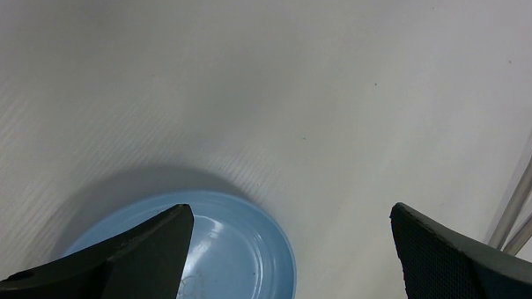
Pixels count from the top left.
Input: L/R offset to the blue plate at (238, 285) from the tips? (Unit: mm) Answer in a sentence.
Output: To be in line with the blue plate at (238, 285), the fingertips should slide 45 millimetres left.
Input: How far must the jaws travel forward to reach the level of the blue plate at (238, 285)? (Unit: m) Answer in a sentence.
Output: The approach-axis offset between the TCP and the blue plate at (238, 285) is 0.04 metres.
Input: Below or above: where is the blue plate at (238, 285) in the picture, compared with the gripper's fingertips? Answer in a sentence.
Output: In the picture, the blue plate at (238, 285) is below the gripper's fingertips.
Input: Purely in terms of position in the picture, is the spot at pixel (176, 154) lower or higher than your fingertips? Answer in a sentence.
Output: The spot at pixel (176, 154) is higher in the picture.
